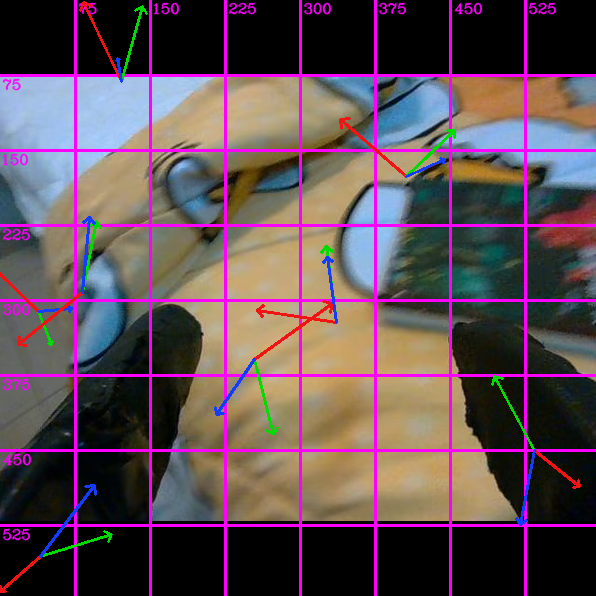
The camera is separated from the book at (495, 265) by 229 mm.
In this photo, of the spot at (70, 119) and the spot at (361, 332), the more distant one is the spot at (70, 119).
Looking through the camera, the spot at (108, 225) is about 275 mm away.
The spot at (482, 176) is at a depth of 295 mm.
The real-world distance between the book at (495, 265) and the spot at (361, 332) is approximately 92 mm.
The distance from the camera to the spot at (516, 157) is 305 mm.
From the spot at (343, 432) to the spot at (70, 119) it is 629 mm.
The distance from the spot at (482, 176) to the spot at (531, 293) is 125 mm.
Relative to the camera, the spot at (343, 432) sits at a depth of 190 mm.
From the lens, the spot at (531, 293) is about 211 mm away.
